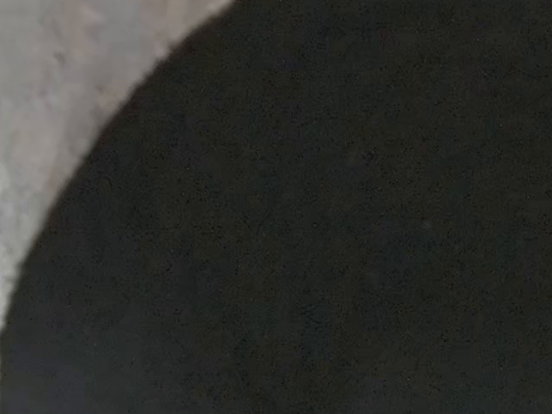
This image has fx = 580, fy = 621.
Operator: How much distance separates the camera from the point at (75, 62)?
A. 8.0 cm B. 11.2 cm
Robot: A
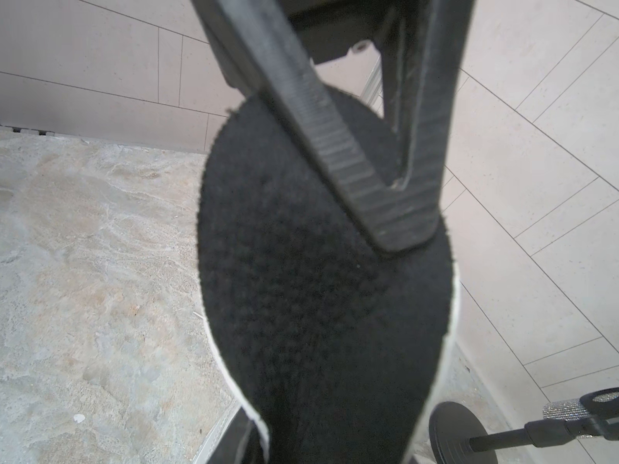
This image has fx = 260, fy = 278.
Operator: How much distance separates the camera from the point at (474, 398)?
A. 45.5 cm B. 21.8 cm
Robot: A
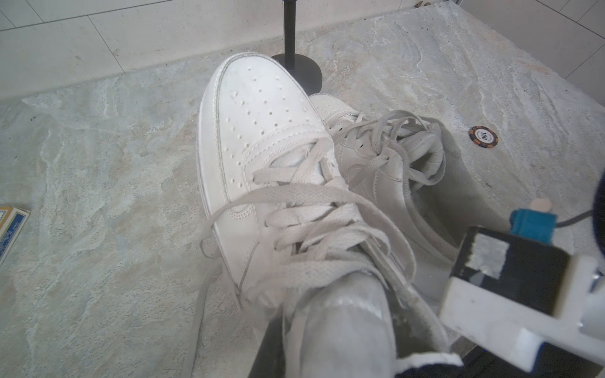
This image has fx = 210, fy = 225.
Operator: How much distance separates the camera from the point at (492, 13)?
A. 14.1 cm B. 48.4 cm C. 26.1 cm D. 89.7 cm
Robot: B
